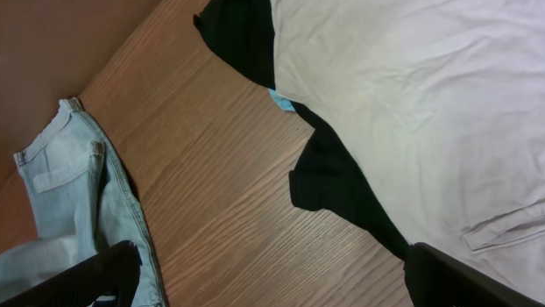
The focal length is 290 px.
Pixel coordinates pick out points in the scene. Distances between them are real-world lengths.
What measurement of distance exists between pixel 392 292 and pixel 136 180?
1.381ft

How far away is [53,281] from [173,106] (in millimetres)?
438

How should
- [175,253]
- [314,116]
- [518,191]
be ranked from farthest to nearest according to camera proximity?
[175,253] > [314,116] > [518,191]

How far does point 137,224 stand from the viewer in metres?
0.466

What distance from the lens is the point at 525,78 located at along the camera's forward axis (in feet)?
0.941

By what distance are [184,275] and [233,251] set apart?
0.093m

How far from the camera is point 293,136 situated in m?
0.399

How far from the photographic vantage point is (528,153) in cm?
27.6

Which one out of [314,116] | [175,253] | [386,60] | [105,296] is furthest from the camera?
[175,253]

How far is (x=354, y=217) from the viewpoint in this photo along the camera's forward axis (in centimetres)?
34.2

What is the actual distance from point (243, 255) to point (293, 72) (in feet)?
0.859

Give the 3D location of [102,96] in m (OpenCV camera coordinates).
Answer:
(-0.322, -0.109, 0.534)

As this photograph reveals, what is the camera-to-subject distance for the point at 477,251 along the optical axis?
0.904 feet

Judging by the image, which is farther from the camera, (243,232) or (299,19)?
(243,232)

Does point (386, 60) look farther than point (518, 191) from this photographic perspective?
Yes

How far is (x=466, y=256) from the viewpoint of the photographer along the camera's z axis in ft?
0.912

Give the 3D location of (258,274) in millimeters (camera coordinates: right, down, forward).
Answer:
(-19, 168, 392)

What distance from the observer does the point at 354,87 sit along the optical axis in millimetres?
340

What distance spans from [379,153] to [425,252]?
246 mm

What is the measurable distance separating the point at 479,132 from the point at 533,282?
0.147 meters

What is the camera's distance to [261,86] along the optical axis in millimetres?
424

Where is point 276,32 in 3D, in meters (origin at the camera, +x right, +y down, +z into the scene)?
(0.006, -0.168, 0.393)

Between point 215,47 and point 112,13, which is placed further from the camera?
point 112,13
